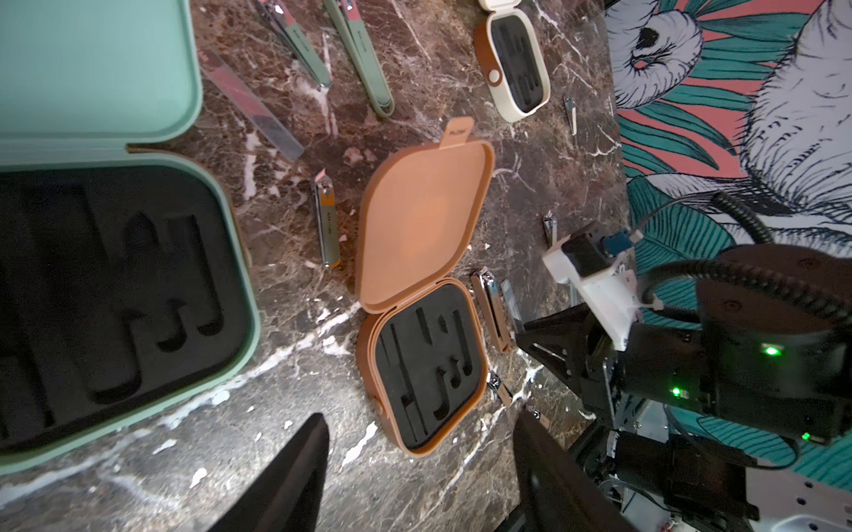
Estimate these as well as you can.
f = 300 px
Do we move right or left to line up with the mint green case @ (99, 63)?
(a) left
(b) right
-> (a)
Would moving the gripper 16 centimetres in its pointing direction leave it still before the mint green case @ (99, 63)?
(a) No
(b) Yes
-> (a)
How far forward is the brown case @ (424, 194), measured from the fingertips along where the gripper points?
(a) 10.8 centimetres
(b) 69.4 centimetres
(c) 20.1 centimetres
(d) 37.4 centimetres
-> (a)
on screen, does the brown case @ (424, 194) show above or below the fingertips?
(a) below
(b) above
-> (b)
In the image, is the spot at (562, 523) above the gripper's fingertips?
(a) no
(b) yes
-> (a)
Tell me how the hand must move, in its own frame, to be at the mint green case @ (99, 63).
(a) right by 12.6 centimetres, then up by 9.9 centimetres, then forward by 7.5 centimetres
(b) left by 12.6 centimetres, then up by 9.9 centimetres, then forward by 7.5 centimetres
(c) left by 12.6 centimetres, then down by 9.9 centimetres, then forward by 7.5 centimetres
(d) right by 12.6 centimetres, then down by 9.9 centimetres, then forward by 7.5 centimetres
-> (b)
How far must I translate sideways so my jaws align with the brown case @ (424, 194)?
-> Right by 0.4 centimetres.
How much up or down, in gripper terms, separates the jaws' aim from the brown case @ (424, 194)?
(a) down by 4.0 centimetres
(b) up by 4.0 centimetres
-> (b)
